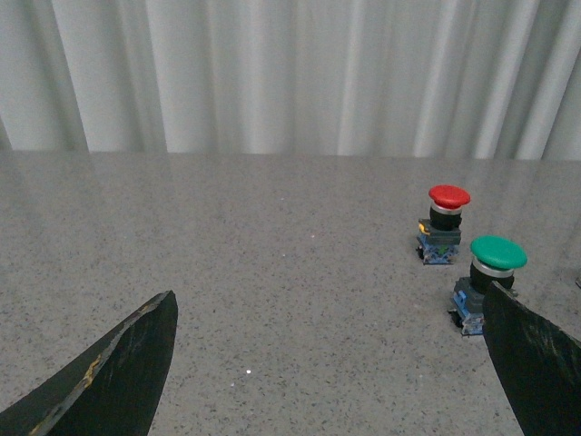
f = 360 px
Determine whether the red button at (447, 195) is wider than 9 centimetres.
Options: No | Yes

No

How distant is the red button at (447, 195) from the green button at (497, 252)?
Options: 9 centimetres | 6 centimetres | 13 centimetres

9 centimetres

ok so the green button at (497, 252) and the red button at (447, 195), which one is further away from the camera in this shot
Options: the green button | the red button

the red button

